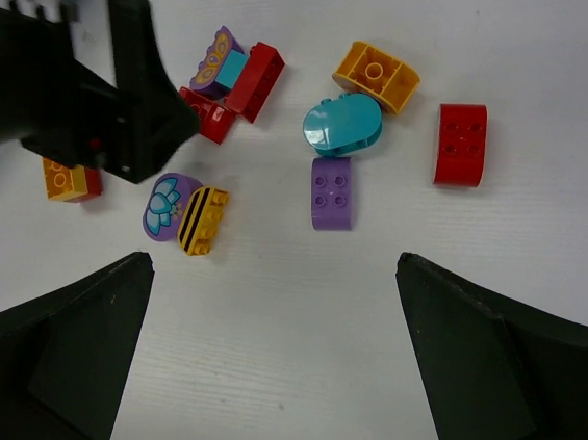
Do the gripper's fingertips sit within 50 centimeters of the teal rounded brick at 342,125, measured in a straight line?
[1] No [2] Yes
2

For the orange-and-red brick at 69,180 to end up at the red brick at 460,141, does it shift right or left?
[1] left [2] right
2

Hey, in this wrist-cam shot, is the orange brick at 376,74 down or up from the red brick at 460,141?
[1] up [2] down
1

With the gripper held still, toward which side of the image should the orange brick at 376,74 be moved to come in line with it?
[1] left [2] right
1

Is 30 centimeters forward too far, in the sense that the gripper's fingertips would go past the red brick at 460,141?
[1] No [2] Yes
2

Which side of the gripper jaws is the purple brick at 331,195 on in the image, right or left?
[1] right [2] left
1

